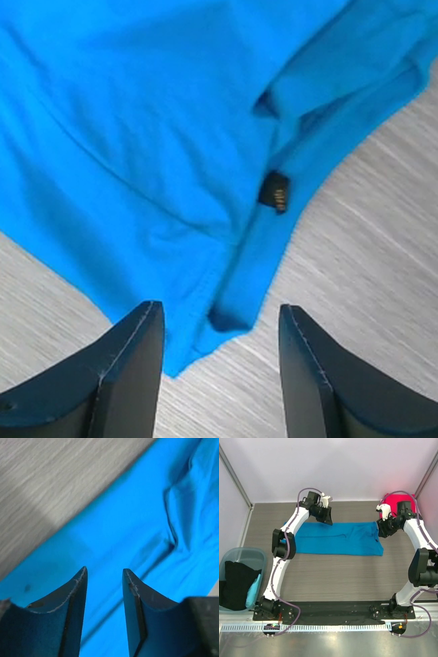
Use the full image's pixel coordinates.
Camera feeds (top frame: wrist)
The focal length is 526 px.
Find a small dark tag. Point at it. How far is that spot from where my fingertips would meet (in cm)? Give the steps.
Where the fingertips would meet: pixel (218, 315), depth ~ 14.9 cm
Small dark tag: pixel (269, 190), depth ~ 25.0 cm
Forward = object depth - fingertip depth = 25.0 - 14.9 = 10.1 cm
Right of the fingertips ~ 2.3 cm
Down from the fingertips ~ -4.7 cm
Straight-line distance = sqrt(forward**2 + right**2 + down**2) = sqrt(10.1**2 + 2.3**2 + (-4.7)**2) = 11.4 cm
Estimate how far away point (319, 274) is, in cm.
26.7
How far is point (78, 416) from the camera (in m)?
0.070
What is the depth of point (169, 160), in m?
0.244
